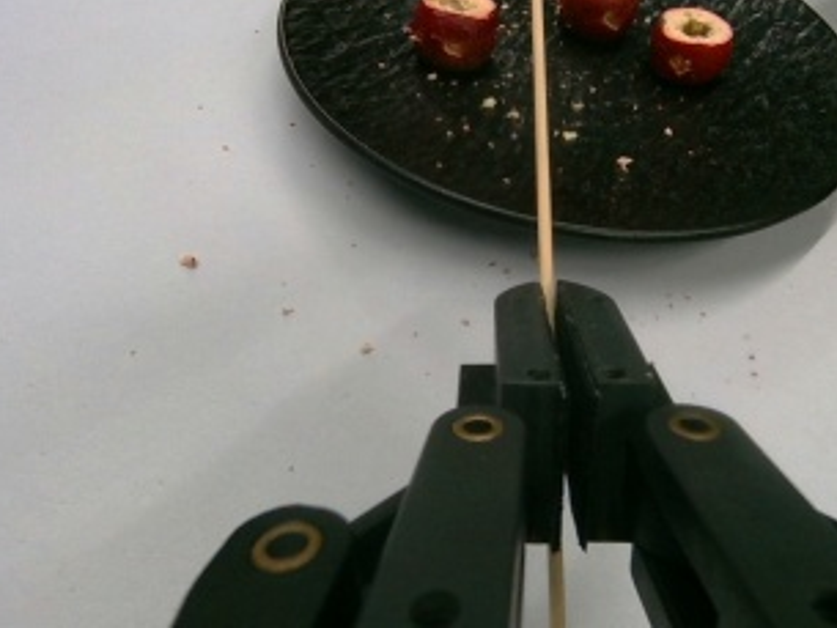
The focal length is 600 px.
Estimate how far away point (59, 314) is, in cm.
14.9
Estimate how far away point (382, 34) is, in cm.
21.5
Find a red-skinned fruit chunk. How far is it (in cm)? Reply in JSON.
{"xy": [454, 17], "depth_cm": 19.5}
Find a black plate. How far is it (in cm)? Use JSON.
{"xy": [742, 146], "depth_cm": 19.8}
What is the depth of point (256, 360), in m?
0.15
